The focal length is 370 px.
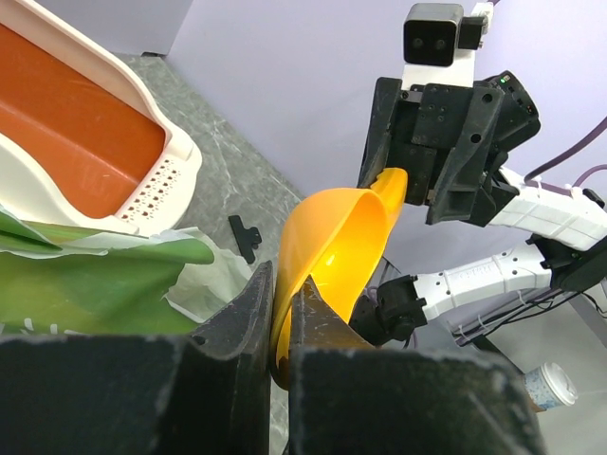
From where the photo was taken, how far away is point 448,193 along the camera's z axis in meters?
0.27

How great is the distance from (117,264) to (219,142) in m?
0.64

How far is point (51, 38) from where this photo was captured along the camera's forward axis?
466mm

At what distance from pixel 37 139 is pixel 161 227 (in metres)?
0.27

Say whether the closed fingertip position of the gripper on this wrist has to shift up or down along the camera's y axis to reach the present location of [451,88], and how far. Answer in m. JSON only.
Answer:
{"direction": "up", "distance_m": 0.130}

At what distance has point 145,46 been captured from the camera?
2.778ft

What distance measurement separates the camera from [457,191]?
29.2 cm

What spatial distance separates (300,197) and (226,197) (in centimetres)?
22.3

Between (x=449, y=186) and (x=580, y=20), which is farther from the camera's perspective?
(x=580, y=20)

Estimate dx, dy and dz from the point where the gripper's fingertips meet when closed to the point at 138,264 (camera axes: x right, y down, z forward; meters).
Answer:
(-0.089, 0.003, 0.065)

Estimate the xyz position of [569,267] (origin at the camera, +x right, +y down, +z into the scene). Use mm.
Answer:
(381, 54, 524)

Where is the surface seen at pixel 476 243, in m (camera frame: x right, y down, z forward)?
(0.397, 0.030, 0.842)

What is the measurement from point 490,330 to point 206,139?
2.448 ft

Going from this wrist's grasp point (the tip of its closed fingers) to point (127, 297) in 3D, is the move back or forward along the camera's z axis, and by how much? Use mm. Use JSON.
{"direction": "forward", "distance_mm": 73}

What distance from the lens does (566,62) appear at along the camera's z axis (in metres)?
0.64

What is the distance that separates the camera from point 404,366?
0.03 metres

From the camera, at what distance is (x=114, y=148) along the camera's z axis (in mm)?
560

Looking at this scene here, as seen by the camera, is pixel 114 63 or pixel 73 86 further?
pixel 73 86

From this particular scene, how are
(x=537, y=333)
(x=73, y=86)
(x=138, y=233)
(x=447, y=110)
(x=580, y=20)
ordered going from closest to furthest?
1. (x=447, y=110)
2. (x=138, y=233)
3. (x=73, y=86)
4. (x=580, y=20)
5. (x=537, y=333)

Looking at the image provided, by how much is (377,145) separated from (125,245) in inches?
7.74

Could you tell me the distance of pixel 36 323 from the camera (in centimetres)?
20.2

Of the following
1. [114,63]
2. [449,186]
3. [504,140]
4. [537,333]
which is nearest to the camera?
[449,186]

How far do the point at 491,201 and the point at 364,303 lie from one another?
35.5cm

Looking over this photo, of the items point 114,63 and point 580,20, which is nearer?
point 114,63

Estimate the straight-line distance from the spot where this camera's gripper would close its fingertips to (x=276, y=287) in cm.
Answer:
2.8

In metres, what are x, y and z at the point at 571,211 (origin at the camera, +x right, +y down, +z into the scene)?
(0.337, -0.023, 0.460)

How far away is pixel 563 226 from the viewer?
18.67 inches
